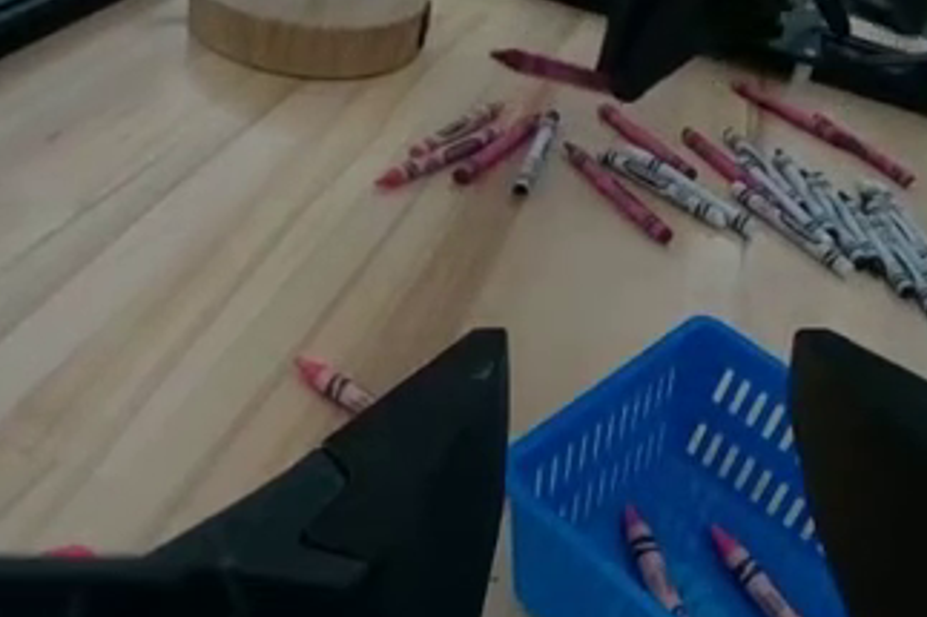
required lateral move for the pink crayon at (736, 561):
Right
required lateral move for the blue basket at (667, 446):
Right
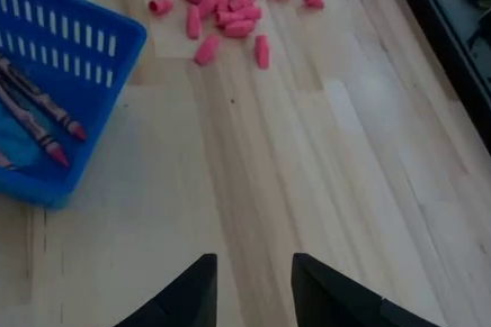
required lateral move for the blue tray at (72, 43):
Left
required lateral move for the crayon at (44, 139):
Left
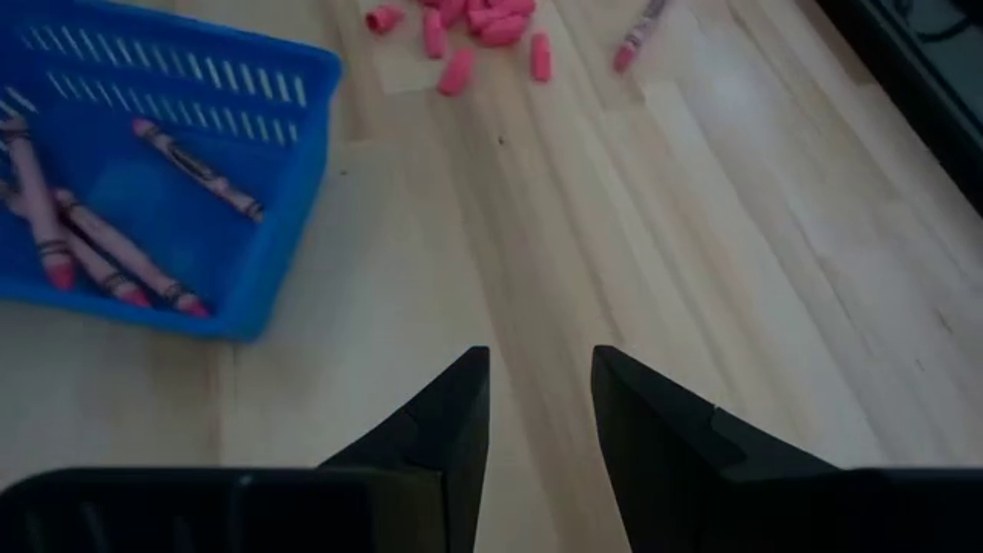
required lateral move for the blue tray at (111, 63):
Left
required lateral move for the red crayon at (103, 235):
Left
